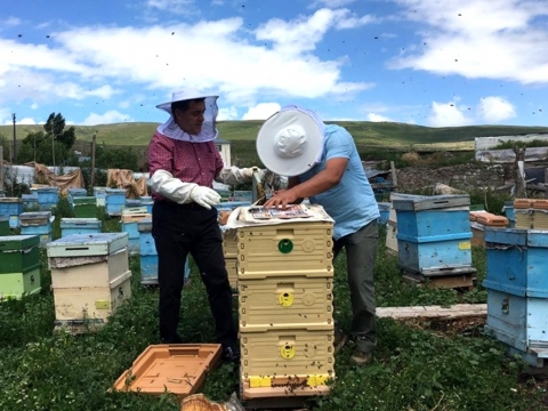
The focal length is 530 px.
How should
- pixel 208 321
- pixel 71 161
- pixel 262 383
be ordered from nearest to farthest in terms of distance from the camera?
pixel 262 383
pixel 208 321
pixel 71 161

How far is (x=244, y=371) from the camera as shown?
3.11 metres

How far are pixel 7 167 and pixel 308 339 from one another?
69.3ft

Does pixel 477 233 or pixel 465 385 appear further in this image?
pixel 477 233

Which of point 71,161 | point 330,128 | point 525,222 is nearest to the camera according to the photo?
point 330,128

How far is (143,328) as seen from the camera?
14.2 ft

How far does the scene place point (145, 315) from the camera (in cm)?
459

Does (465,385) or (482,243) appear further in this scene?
(482,243)

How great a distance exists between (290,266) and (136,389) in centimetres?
124

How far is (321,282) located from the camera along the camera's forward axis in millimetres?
3092

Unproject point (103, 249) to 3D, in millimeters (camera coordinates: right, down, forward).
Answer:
(-1476, 380, 4480)

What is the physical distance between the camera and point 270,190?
4.36m

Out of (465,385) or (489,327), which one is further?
(489,327)

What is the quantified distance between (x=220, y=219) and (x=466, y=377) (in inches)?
137

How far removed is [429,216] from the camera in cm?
599

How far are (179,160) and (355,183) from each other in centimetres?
126

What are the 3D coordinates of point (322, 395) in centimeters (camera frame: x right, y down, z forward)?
(28, 110, 308)

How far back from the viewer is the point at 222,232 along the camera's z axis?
4.19m

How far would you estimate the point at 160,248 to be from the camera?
3.81 m

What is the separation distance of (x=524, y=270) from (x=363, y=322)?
44.2 inches

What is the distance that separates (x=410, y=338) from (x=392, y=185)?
1482 cm

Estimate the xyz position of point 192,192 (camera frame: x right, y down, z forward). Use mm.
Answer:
(-530, -85, 3393)

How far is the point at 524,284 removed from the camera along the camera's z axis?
3.62 m
